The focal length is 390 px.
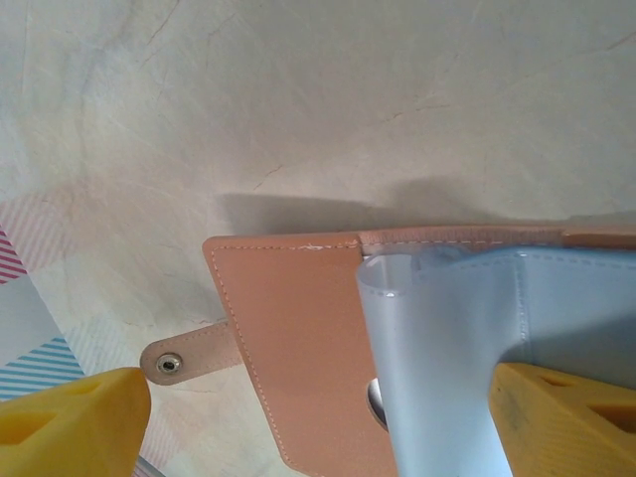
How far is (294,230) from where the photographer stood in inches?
4.83

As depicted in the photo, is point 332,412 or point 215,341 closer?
point 332,412

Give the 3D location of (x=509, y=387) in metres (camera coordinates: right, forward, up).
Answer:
(0.043, 0.086, -0.033)

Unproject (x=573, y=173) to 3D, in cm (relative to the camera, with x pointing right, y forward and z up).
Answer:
(4.7, 7.0, 1.2)

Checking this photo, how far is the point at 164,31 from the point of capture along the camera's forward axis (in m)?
0.12

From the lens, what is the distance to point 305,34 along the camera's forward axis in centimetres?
9.2

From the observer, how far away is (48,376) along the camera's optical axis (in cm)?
48.1

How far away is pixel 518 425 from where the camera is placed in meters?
0.08

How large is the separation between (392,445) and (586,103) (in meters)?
0.10

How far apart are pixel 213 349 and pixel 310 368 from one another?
0.179ft

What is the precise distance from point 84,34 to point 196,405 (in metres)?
0.21

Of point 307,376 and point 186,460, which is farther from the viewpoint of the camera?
point 186,460

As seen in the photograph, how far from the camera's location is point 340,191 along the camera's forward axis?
0.10 metres

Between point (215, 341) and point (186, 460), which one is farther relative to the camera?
point (186, 460)

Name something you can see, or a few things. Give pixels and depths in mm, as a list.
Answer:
- grey-blue plastic sleeve [447, 347]: 93 mm

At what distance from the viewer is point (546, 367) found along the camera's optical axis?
84mm

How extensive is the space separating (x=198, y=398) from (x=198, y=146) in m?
0.17

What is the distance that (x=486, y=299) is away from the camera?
0.09 meters
